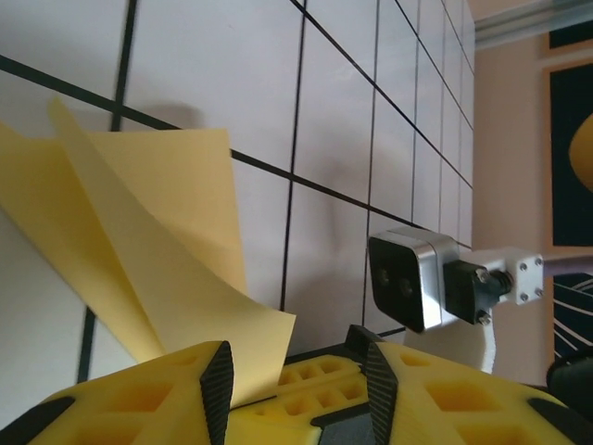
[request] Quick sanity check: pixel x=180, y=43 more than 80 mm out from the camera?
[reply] yes
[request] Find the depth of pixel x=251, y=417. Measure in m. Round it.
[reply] 0.14
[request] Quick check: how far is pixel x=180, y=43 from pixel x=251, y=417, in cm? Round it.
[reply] 15
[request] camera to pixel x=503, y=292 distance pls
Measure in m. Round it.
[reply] 0.15
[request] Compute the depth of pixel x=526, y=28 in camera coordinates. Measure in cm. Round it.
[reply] 65
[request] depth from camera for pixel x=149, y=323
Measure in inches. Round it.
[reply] 5
